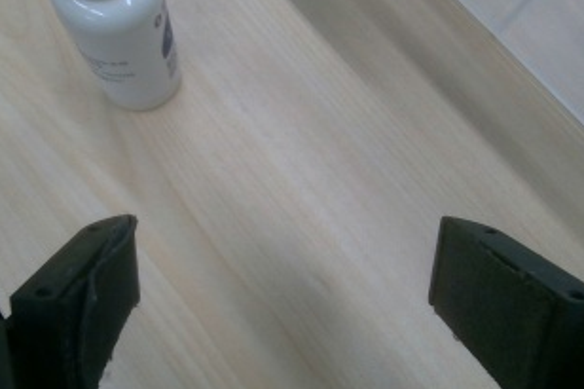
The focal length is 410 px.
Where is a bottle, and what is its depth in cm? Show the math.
Location: (120, 40)
Edges: (80, 51), (172, 30)
Apparent span = √((172 − 80)² + (51 − 30)²) = 94 px
True span ≈ 2.9 cm
Distance from the camera = focal length × true span ÷ apparent span = 410 × 2.9 ÷ 94 = 12.6 cm
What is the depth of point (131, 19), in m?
0.115
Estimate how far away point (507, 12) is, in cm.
17.3
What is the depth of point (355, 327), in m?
0.148
